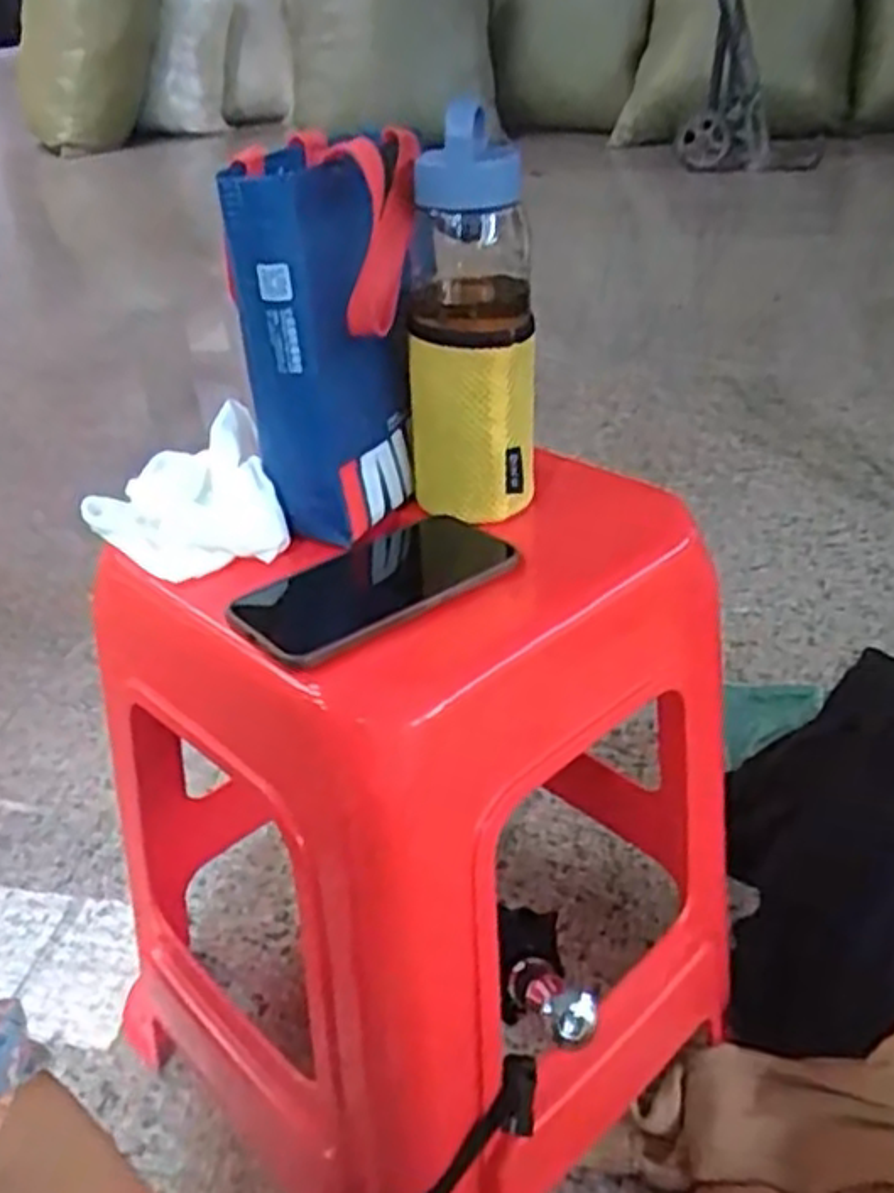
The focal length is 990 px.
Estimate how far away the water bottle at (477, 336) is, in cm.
58.7
